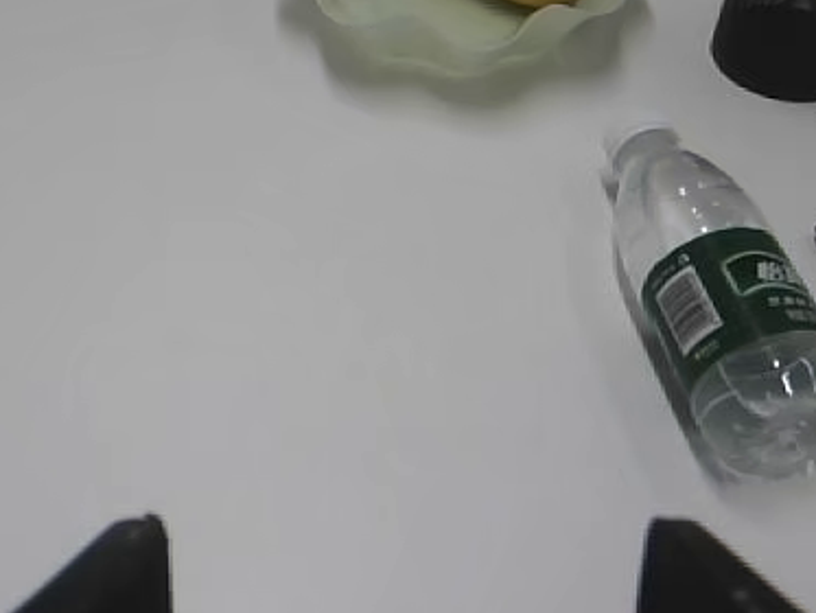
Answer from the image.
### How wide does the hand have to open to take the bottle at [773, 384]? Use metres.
0.057 metres

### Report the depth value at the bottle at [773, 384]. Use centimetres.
38.5 centimetres

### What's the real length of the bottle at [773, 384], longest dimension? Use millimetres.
165 millimetres

